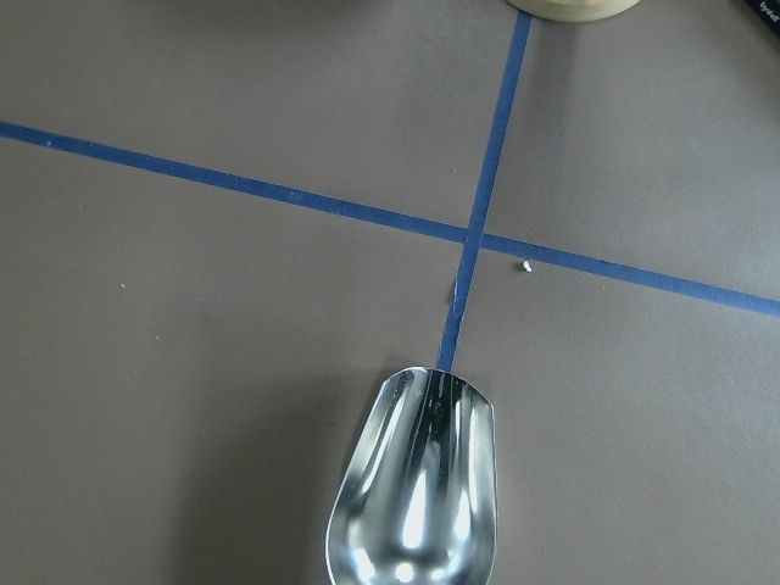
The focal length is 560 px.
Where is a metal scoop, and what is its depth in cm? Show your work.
Pixel: (412, 518)
Edge pixels: (345, 475), (495, 475)
Apparent size = 495 - 345 = 150 px
Real size ≈ 9.2 cm
Depth = focal length · real size / apparent size = 560 · 9.2 / 150 = 34.3 cm
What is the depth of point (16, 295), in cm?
36.4
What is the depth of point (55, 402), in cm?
35.9
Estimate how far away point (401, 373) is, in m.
0.355
